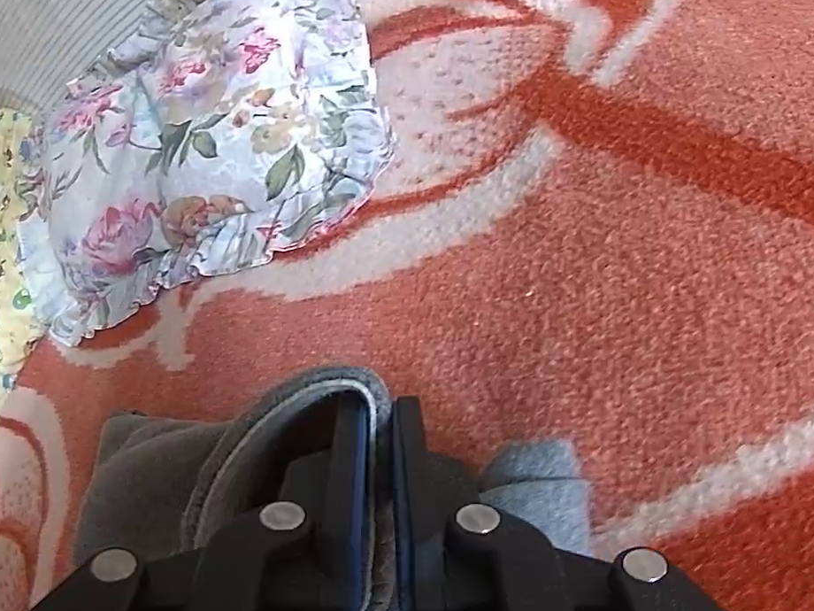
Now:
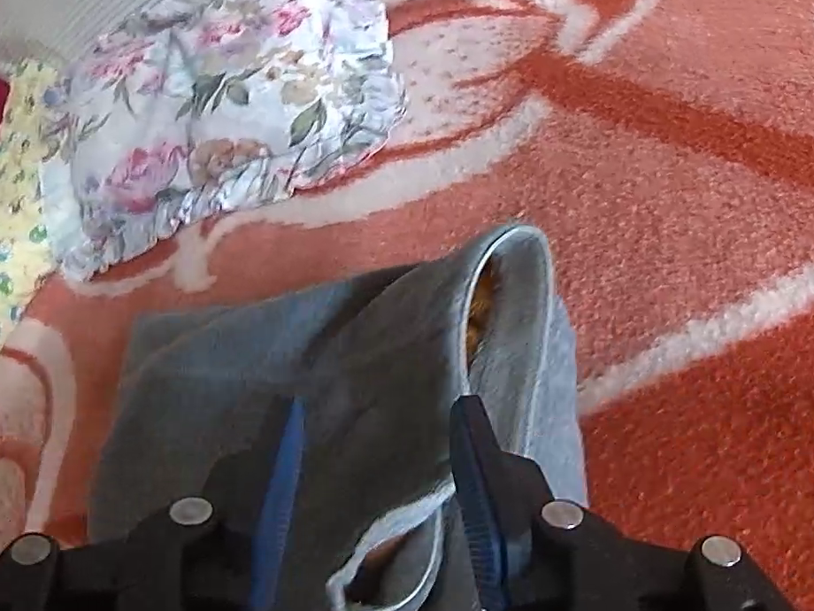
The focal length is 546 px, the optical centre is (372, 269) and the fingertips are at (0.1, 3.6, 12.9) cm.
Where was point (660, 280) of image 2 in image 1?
[705, 391]
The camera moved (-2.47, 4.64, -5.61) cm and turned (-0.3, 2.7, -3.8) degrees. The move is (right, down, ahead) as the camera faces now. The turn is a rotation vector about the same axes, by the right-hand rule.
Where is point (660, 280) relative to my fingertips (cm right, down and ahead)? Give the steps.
Match in image 1: (705, 391)
Lens distortion: too large to triangulate
Estimated depth ~ 23.2 cm
Right of the camera ~ 13.6 cm
Down from the camera ~ 0.5 cm
Offset = (right, down, depth) - fingertips = (13.6, 0.5, 23.2) - (0.1, 3.6, 12.9) = (13.5, -3.1, 10.3) cm
Would the fingertips close on that exact spot? no
